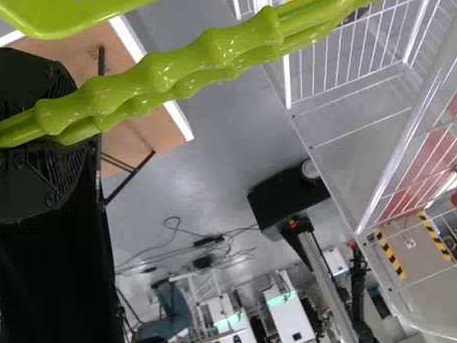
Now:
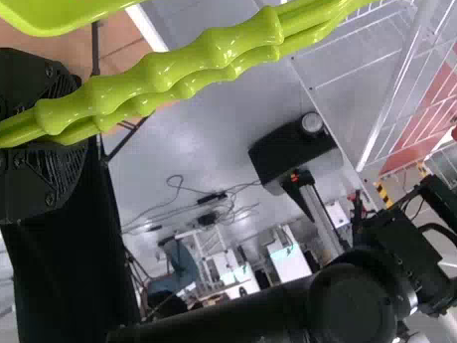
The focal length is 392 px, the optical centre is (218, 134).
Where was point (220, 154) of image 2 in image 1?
[218, 197]
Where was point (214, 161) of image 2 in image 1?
[212, 204]
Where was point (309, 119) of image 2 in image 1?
[309, 166]
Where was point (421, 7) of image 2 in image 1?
[417, 98]
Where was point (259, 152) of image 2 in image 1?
[258, 195]
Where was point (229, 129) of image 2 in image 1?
[229, 173]
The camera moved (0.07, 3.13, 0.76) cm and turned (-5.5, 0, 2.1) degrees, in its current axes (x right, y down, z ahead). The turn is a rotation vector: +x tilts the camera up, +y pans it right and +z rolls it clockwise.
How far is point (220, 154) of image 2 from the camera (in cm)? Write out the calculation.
Same point in image 1: (218, 197)
Lens distortion: small
With the camera's turn undone = (218, 197) rotated by (5.5, 0, -2.1) degrees = (220, 159)
Shift in y = 159 - 154 = 5 px, too small to triangulate
Depth ≈ 259.3 cm
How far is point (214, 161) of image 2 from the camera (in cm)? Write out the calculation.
Same point in image 1: (212, 204)
Lens distortion: small
With the camera's turn undone = (212, 204) rotated by (5.5, 0, -2.1) degrees = (214, 166)
Shift in y = 166 - 161 = 5 px, too small to triangulate
Depth ≈ 264.7 cm
